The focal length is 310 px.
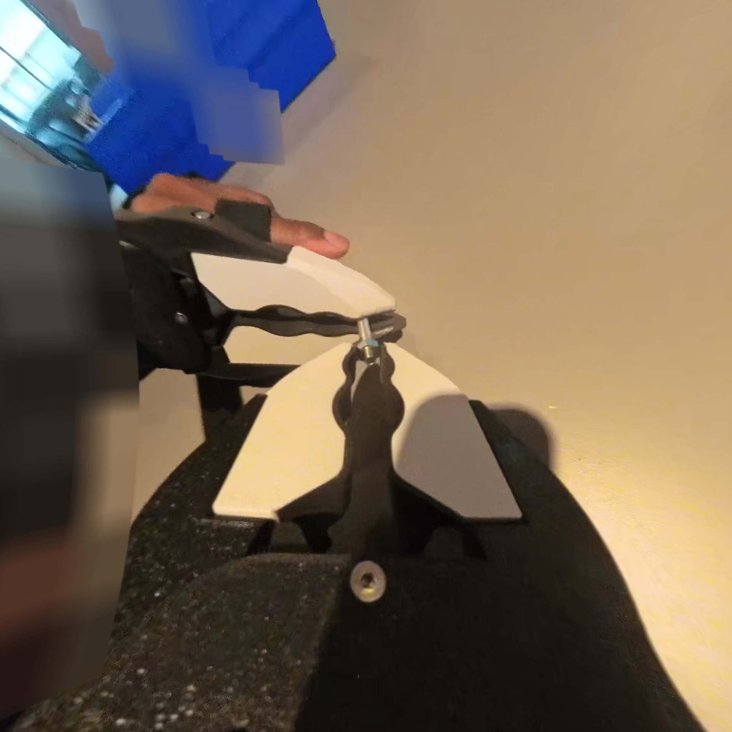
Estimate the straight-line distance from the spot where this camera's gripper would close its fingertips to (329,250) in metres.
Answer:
0.049

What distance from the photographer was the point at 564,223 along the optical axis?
0.158 metres

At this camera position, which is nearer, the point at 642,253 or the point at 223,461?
the point at 223,461

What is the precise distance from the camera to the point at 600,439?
0.392ft

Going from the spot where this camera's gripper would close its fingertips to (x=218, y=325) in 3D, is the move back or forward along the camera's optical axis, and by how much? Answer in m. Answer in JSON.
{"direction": "forward", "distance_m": 0.021}

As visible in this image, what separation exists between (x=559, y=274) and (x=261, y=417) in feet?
0.496

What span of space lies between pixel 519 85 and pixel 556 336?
18.8cm

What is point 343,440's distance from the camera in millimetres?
78

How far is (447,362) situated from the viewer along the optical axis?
6.29 inches

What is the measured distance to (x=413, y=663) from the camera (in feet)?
0.133

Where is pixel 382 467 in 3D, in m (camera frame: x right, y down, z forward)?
(0.008, 0.051, 0.155)

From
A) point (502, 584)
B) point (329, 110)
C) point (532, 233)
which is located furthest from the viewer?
point (329, 110)

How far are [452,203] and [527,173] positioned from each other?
4.3cm

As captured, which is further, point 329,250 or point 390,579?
point 329,250

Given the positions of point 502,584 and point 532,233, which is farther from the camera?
point 532,233

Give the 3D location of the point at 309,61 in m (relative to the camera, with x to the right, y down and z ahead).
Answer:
(-0.063, -0.340, 0.342)

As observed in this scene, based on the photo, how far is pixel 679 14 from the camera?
171mm

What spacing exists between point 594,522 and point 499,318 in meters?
0.094

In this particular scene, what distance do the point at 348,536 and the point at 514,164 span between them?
0.756 ft

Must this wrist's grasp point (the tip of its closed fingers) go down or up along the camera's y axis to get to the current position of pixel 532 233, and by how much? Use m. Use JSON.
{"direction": "up", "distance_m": 0.060}

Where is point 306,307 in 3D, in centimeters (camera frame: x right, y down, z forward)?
(-2.8, -2.8, 14.5)

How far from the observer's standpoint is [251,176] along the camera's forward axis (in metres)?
0.343

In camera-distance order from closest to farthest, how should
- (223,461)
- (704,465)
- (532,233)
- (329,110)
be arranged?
(223,461), (704,465), (532,233), (329,110)

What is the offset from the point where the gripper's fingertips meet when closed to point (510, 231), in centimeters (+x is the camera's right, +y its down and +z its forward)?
(8.1, -6.4, 2.7)

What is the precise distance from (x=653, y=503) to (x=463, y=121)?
0.822 ft

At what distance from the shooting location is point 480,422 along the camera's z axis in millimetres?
85

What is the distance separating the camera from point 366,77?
0.304 m
